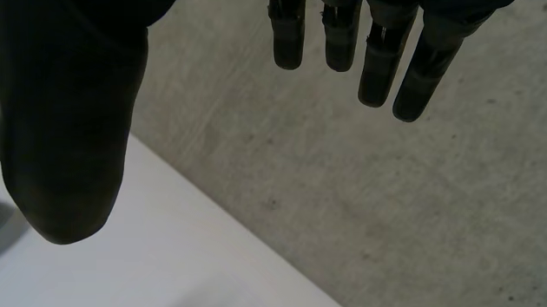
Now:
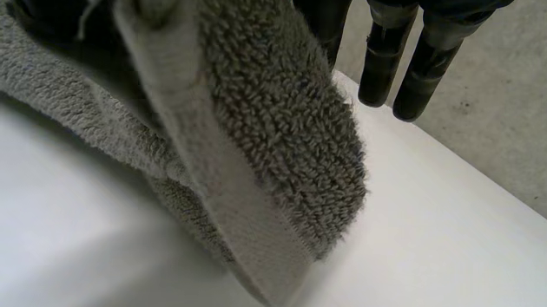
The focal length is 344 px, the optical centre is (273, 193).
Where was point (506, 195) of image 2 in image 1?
[306, 284]
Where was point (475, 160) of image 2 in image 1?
[282, 251]
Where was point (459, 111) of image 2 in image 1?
[268, 207]
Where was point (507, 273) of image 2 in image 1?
out of view
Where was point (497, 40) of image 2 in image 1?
[292, 150]
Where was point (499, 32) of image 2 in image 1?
[293, 144]
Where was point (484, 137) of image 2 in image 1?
[288, 231]
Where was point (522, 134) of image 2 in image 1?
[316, 231]
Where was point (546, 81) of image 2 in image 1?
[328, 188]
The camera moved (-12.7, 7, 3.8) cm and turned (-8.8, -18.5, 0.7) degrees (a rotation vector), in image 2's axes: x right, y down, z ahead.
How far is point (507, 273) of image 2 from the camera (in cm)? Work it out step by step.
Match in image 1: out of view, so can't triangulate
Depth ≈ 40.0 cm
